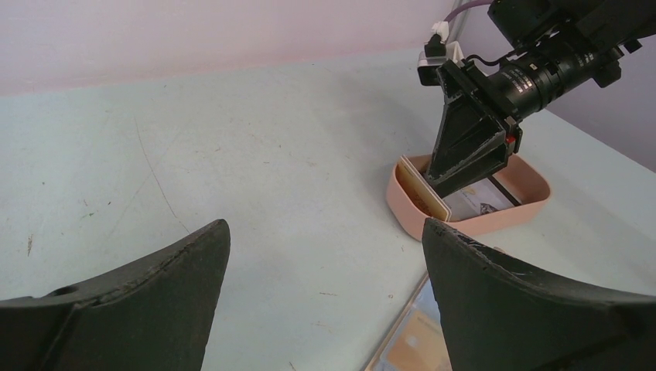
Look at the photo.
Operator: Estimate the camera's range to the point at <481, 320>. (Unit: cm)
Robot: Approximately 9.2 cm.
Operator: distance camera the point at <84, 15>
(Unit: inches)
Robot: Approximately 16.3 in.
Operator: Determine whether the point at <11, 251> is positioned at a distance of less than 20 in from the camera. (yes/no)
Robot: Yes.
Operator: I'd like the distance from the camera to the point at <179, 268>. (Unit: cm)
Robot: Approximately 9.8 cm.
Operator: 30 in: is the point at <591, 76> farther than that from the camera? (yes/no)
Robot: No.
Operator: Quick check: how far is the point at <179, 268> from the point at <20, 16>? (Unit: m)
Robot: Approximately 0.481 m.
